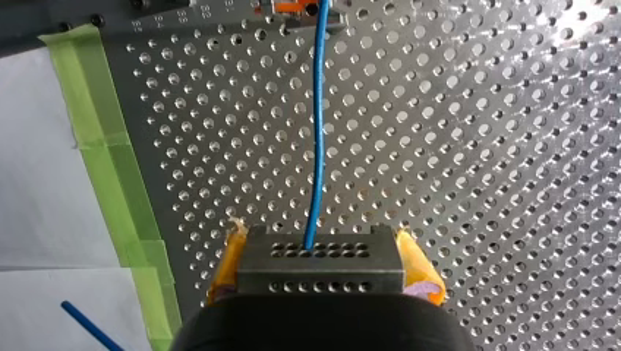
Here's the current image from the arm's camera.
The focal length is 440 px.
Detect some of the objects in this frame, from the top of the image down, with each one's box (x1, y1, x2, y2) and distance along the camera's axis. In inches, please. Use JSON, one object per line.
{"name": "green tape", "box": [41, 26, 182, 350], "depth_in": 15.2}
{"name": "white paper sheet", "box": [0, 48, 119, 271], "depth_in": 16.8}
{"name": "white paper sheet", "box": [0, 269, 151, 351], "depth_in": 18.7}

